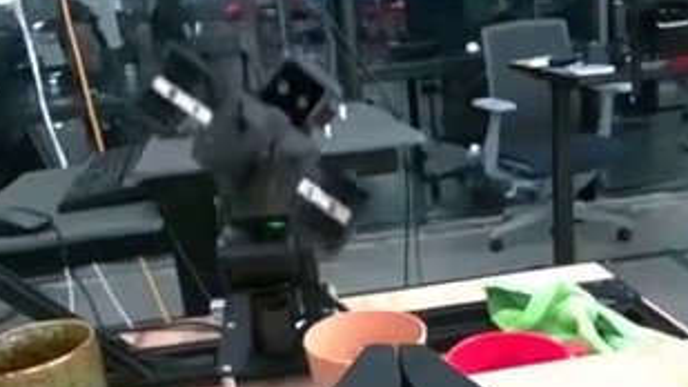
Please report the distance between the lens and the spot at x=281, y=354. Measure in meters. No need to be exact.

0.72

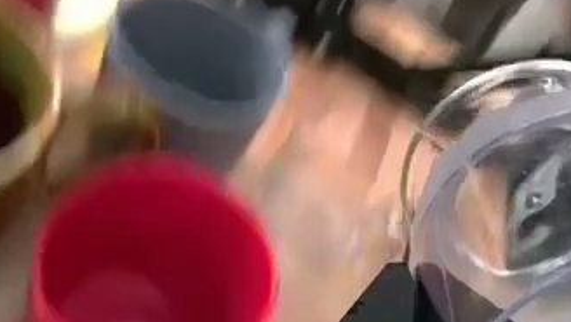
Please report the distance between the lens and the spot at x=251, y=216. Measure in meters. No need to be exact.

0.23

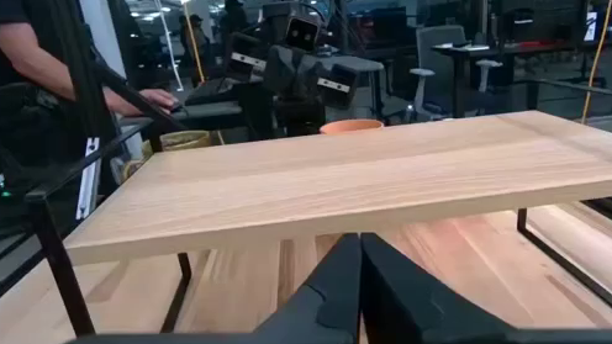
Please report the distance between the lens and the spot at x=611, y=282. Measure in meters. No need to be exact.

0.36

